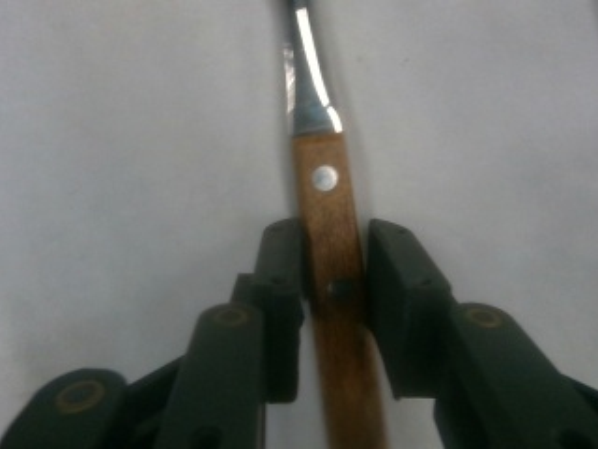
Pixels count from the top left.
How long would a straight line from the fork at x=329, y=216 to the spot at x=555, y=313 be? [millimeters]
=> Around 75 millimeters.
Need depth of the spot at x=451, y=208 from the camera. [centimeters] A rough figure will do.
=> 11 centimeters from the camera.
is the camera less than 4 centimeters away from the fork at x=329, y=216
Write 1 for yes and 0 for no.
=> 0
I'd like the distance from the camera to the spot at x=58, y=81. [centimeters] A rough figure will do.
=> 11 centimeters.
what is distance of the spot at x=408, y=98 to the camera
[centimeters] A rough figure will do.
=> It's 11 centimeters away.
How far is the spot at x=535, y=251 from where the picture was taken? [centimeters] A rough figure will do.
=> It's 11 centimeters away.
